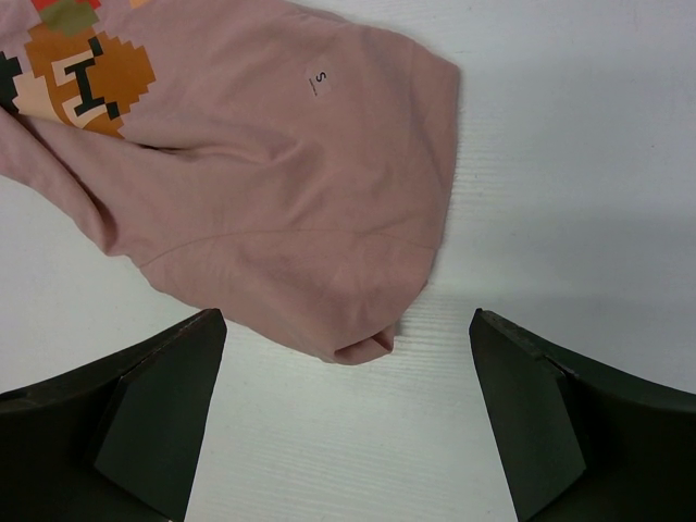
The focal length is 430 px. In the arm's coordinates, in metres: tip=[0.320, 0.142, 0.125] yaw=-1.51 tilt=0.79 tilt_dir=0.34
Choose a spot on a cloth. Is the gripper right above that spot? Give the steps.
Cloth: pixel (264, 157)
Where the gripper would land: (401, 274)
Gap right in the image ≈ -0.088 m
Gap up in the image ≈ 0.074 m
Image right, in the arm's axes = (cos(yaw), sin(yaw)) = (cos(-1.51), sin(-1.51)) = (0.061, -0.998)
Image up, in the arm's axes = (-sin(yaw), cos(yaw)) = (0.998, 0.061)
Move = gap right · image right + gap up · image up = -0.088 · (0.061, -0.998) + 0.074 · (0.998, 0.061) = (0.068, 0.092) m
Goal = tip + move = (0.320, 0.142) + (0.068, 0.092) = (0.388, 0.234) m
Distance to move = √(0.068² + 0.092²) = 0.114 m
Lined up (within 0.02 m)? 0.114 ≥ 0.02, so no
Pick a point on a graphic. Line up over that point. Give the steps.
Graphic: pixel (85, 81)
Where the gripper would land: (401, 274)
Gap right in the image ≈ -0.205 m
Gap up in the image ≈ 0.127 m
Image right, in the arm's axes = (cos(yaw), sin(yaw)) = (cos(-1.51), sin(-1.51)) = (0.061, -0.998)
Image up, in the arm's axes = (-sin(yaw), cos(yaw)) = (0.998, 0.061)
Move = gap right · image right + gap up · image up = -0.205 · (0.061, -0.998) + 0.127 · (0.998, 0.061) = (0.114, 0.212) m
Goal = tip + move = (0.320, 0.142) + (0.114, 0.212) = (0.434, 0.354) m
Distance to move = √(0.114² + 0.212²) = 0.241 m
Lined up to begin with (within 0.02 m)? 0.241 ≥ 0.02, so no
